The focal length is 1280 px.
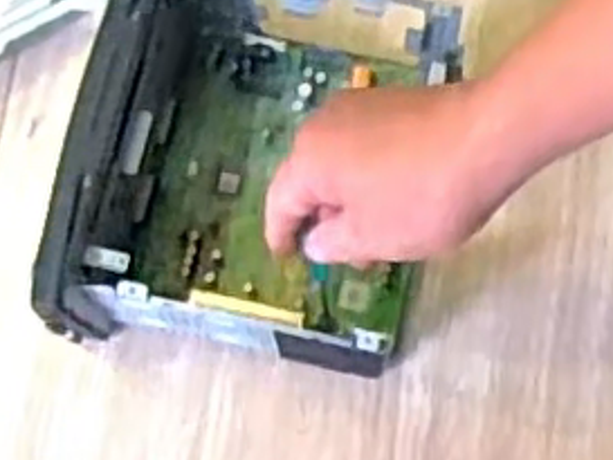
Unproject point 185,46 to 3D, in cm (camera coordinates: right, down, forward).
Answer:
(-6.5, -10.0, 70.1)

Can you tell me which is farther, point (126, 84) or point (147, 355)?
point (147, 355)

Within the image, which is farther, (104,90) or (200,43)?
(200,43)

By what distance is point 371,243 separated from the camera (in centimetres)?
52.6

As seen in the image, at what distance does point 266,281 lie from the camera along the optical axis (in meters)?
0.701

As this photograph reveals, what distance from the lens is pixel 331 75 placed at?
719 mm

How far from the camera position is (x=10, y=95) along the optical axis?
2.488ft

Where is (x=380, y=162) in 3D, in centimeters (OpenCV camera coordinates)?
(2.9, -2.6, 49.9)

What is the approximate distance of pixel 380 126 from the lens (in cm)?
50.3

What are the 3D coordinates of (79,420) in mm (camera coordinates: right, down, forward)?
(-122, 103, 711)

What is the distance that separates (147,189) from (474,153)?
0.285 meters

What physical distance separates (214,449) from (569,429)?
192 millimetres

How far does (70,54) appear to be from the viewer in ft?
2.487

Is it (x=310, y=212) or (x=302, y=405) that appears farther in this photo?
(x=302, y=405)

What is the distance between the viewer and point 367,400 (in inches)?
27.38

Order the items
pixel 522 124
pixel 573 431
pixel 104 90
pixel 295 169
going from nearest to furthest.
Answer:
pixel 522 124
pixel 295 169
pixel 104 90
pixel 573 431

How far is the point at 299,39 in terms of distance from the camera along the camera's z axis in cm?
72.3

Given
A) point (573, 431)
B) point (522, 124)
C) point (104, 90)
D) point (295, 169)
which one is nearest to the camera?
point (522, 124)

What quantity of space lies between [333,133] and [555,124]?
9.7 cm

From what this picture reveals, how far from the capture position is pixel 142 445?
0.699 meters

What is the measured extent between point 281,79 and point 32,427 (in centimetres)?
23.6

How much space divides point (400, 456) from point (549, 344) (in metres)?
0.102

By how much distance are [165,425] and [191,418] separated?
0.015 m
